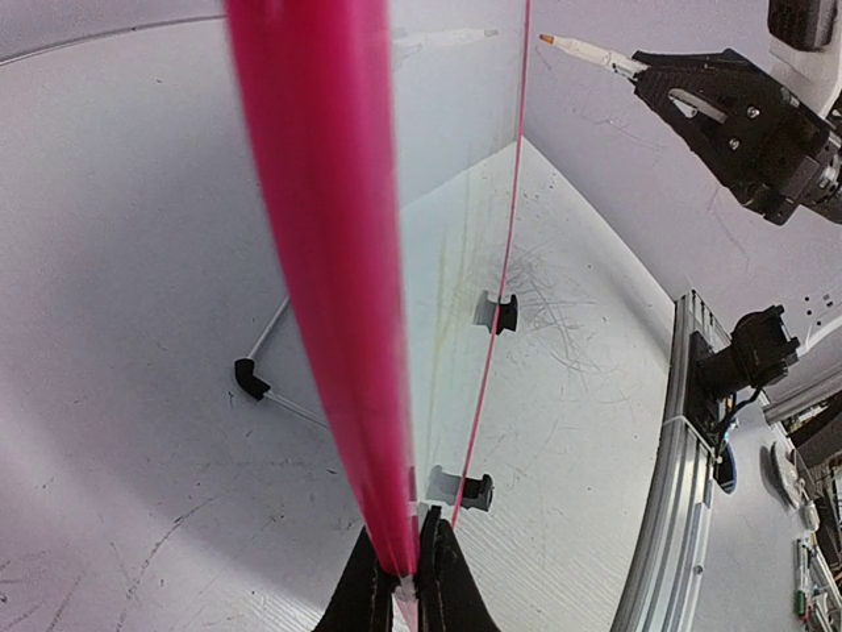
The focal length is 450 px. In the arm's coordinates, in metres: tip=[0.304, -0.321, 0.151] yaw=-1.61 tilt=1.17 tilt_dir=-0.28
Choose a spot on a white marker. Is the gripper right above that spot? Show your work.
White marker: at (607, 58)
Going straight down, the gripper lands at: (265, 565)
Error right in the image ≈ 0.065 m
Error up in the image ≈ 0.192 m
Image right, in the arm's axes = (cos(yaw), sin(yaw)) = (cos(-1.61), sin(-1.61)) = (-0.039, -0.999)
Image up, in the arm's axes = (-sin(yaw), cos(yaw)) = (0.999, -0.039)
Move = error right × image right + error up × image up = 0.065 × (-0.039, -0.999) + 0.192 × (0.999, -0.039) = (0.189, -0.072) m
Target = tip + move = (0.304, -0.321) + (0.189, -0.072) = (0.493, -0.393) m
Distance to move = √(0.189² + (-0.072)²) = 0.202 m
Lined up (within 0.02 m)? 0.202 ≥ 0.02, so no
